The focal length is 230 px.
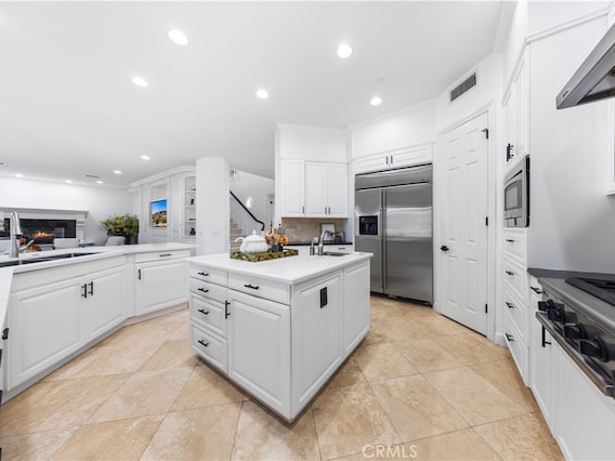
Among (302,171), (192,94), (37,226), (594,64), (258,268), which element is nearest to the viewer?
(594,64)

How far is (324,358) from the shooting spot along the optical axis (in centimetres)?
153

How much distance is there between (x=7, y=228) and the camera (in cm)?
277

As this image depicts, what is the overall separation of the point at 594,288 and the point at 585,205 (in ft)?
2.21

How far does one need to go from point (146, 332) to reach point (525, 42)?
13.5 ft

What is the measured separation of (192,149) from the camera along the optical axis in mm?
4758

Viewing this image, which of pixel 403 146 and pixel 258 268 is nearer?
pixel 258 268

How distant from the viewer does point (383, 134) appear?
130 inches

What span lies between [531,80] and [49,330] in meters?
3.85

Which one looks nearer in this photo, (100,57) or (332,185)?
(100,57)

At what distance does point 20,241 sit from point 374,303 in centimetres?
391

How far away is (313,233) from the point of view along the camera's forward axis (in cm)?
409

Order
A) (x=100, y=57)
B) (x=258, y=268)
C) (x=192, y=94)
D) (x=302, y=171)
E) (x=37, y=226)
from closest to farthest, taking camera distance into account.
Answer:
(x=258, y=268), (x=100, y=57), (x=192, y=94), (x=302, y=171), (x=37, y=226)

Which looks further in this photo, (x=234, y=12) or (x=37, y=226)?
(x=37, y=226)

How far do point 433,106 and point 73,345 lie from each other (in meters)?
4.49

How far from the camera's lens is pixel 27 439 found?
1.35m

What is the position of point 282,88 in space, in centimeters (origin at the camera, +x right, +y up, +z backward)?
(-27, 163, -265)

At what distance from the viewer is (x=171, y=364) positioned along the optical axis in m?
2.00

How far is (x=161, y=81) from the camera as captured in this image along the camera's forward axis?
8.35ft

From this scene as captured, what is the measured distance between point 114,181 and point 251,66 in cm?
754

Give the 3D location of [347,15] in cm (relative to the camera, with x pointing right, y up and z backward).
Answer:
(31, 163, -172)

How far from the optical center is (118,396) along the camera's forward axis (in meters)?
1.65

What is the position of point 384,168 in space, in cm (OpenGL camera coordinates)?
(116, 92, -331)
